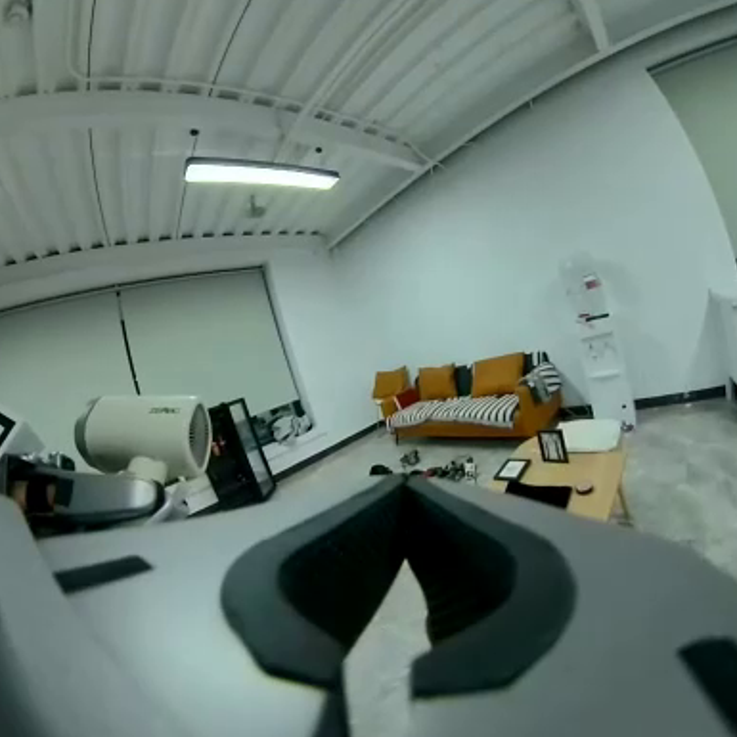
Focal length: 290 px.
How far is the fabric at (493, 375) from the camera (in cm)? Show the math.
Real size ~ 43.6 cm
Opposite edges: (473, 378), (521, 372)
Size in the image = sqrt((521 - 473)**2 + (378 - 372)**2) = 48 px
Distance from the camera = focal length * real size / size in the image = 290 * 43.6 / 48 = 263.4 cm
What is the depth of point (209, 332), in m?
2.783
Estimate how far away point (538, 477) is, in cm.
98.5
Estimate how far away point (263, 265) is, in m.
3.267
